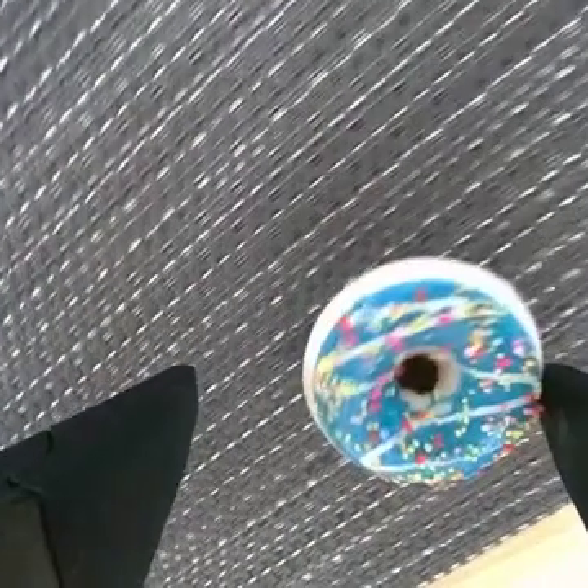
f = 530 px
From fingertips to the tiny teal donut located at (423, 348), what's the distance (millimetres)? 16 millimetres
